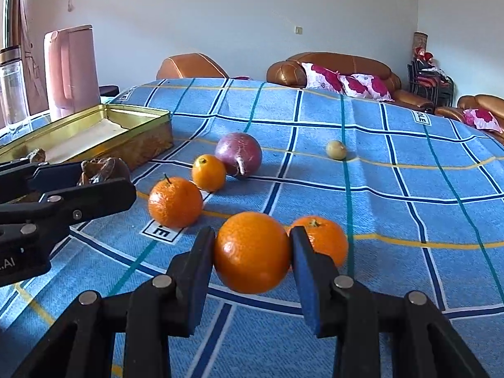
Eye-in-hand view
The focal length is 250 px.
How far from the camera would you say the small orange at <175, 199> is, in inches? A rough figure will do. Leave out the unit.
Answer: 8
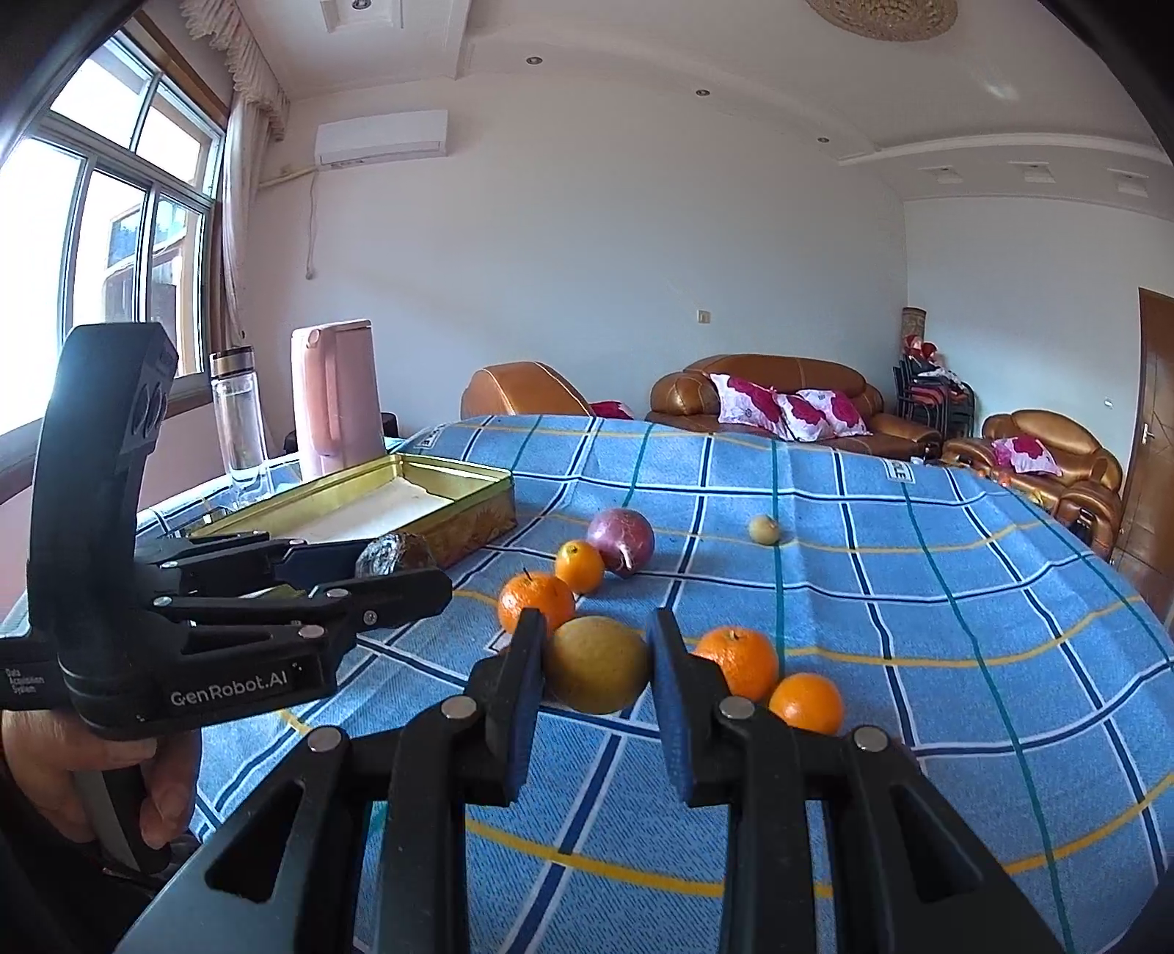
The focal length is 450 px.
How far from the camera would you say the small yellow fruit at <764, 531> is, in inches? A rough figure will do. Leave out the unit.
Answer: 15
